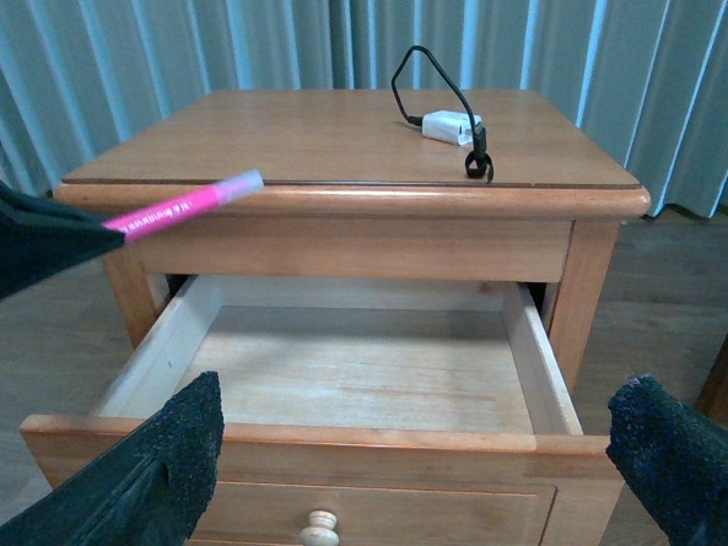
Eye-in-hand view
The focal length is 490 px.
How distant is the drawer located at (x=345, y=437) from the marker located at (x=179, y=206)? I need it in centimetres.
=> approximately 15.9 cm
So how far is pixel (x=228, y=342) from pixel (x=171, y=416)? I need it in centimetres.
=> approximately 45.9 cm
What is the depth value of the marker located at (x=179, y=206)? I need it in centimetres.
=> approximately 25.1 cm
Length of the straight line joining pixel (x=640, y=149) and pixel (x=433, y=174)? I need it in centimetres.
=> approximately 134.2 cm
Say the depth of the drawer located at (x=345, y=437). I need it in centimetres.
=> approximately 28.5 cm
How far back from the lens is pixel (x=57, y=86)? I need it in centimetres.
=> approximately 139.3 cm
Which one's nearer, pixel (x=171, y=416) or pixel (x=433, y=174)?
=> pixel (x=171, y=416)
